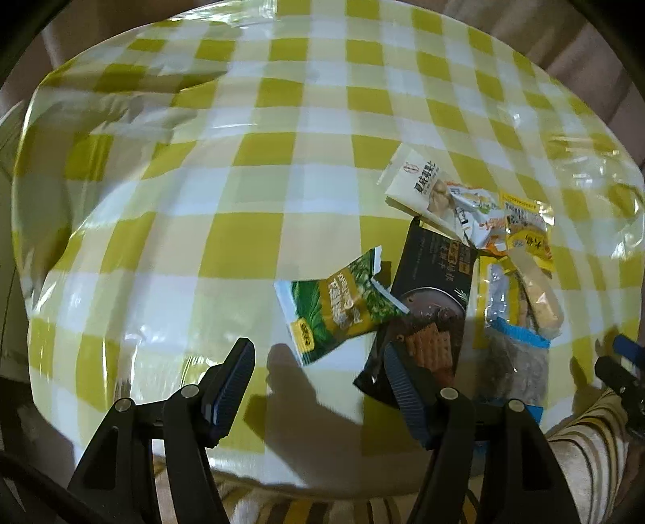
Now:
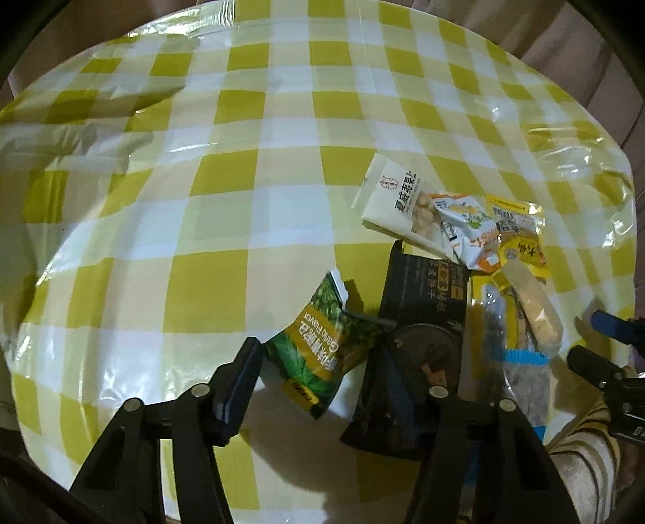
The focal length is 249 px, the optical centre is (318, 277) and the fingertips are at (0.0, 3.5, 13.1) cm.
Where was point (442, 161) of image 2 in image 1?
[461, 157]
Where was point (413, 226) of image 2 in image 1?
[429, 206]
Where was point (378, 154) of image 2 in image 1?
[403, 145]
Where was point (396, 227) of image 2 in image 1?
[415, 206]
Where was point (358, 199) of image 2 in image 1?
[382, 178]
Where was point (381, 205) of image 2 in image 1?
[403, 186]
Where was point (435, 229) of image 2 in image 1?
[450, 213]
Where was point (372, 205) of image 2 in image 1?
[394, 185]
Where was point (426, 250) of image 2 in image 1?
[440, 230]
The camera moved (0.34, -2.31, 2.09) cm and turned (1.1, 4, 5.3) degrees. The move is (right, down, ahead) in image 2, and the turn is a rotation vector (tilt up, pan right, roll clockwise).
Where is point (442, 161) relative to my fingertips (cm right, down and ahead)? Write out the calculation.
Match in image 1: (461, 157)
Lens distortion: too large to triangulate
Depth by eye ≈ 21.7 cm
Right of the camera ≈ 12.9 cm
Down from the camera ≈ -12.2 cm
Offset = (right, down, depth) - fingertips = (12.9, -12.2, 21.7) - (0.0, 3.5, 13.1) = (12.9, -15.7, 8.6) cm
Between the fingers? no
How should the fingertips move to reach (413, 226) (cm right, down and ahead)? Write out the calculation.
Match in image 1: (429, 206)
Lens distortion: too large to triangulate
Depth by eye ≈ 15.4 cm
Right of the camera ≈ 6.3 cm
Down from the camera ≈ -3.4 cm
Offset = (right, down, depth) - fingertips = (6.3, -3.4, 15.4) - (0.0, 3.5, 13.1) = (6.3, -6.9, 2.3) cm
Between the fingers? no
